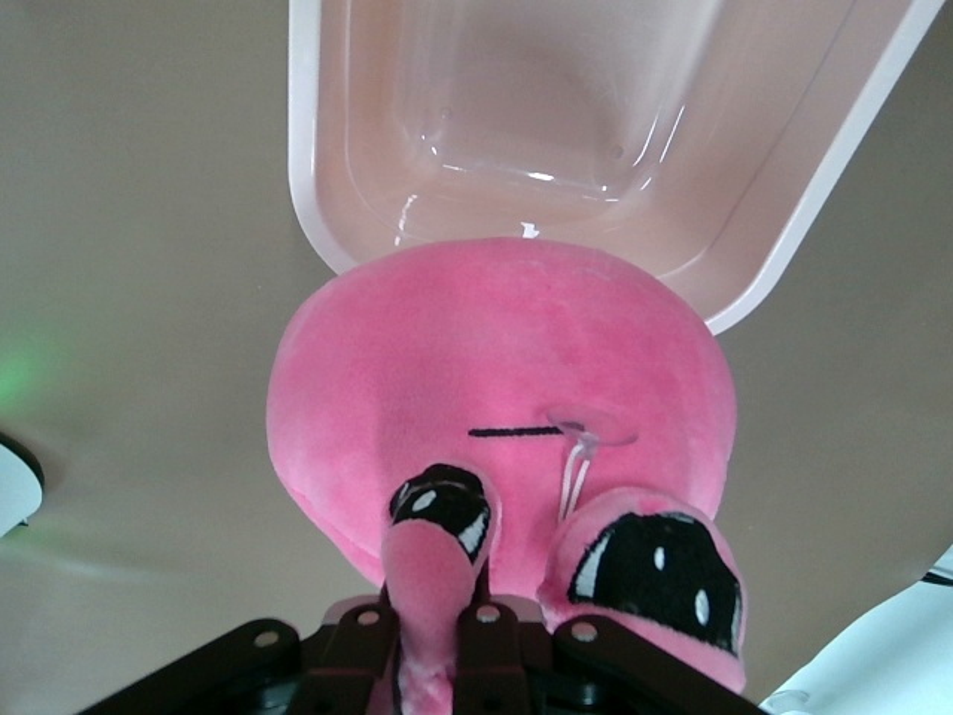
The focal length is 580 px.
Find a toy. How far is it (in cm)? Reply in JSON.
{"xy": [514, 402], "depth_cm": 17.8}
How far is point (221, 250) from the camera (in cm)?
43.1
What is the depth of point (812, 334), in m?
0.466
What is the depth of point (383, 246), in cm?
29.8
